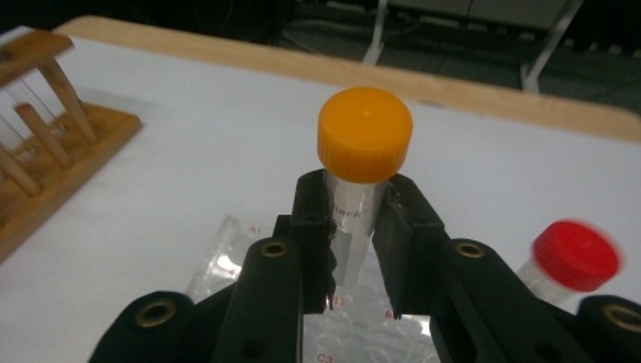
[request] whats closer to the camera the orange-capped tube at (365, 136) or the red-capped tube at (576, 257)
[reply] orange-capped tube
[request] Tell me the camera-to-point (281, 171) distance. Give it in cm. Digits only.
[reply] 28.8
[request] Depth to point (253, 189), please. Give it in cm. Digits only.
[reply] 27.4
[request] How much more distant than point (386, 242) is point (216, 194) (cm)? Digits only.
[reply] 18.2
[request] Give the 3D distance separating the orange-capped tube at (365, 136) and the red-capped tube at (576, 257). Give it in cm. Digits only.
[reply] 8.7
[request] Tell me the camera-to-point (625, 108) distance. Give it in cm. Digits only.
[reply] 142.9
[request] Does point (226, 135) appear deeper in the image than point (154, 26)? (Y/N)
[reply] N
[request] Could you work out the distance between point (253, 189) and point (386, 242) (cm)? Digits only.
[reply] 20.1
